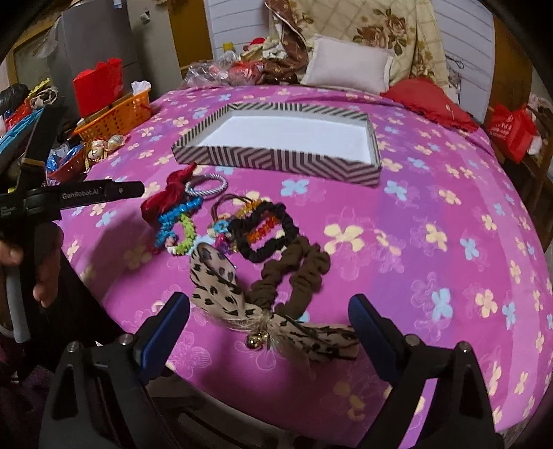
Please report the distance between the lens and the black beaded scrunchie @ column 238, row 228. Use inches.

8.3 inches

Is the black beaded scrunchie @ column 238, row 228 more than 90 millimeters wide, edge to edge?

No

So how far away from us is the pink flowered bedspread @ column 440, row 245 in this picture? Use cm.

18.8 centimeters

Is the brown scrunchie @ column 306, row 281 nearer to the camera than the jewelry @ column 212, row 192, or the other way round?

The brown scrunchie

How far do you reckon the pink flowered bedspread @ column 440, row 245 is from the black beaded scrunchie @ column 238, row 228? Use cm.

23.6 centimeters

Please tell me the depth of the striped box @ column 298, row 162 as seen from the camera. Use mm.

266 millimeters

